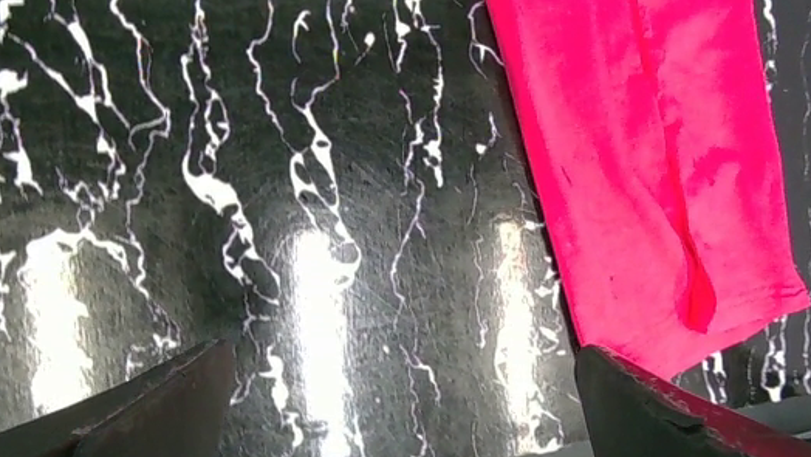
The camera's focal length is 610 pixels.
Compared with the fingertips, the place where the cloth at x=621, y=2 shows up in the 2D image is higher.
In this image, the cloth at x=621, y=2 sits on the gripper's right.
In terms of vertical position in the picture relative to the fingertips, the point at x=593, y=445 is further down.
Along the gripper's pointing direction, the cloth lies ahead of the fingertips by 309 mm.
